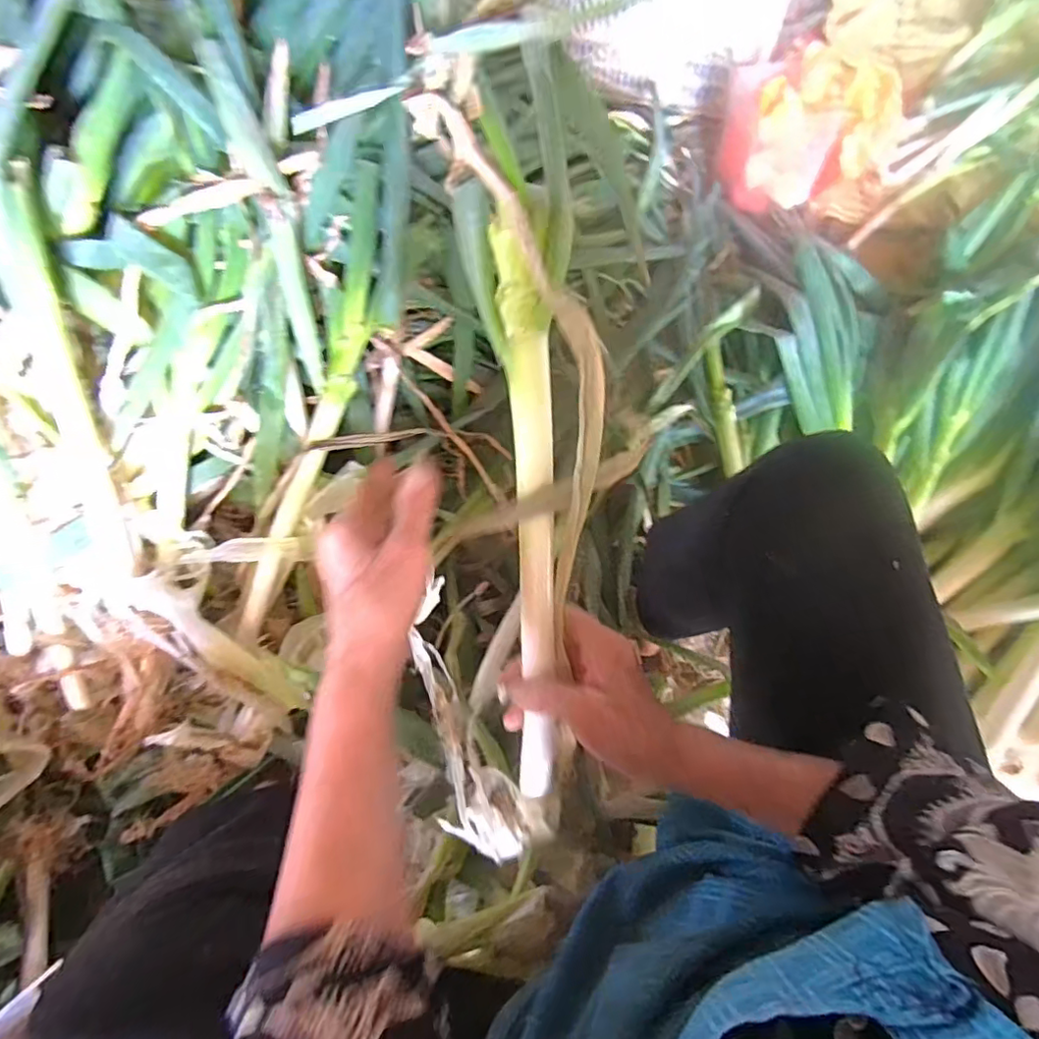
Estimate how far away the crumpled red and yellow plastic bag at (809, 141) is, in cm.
93.4
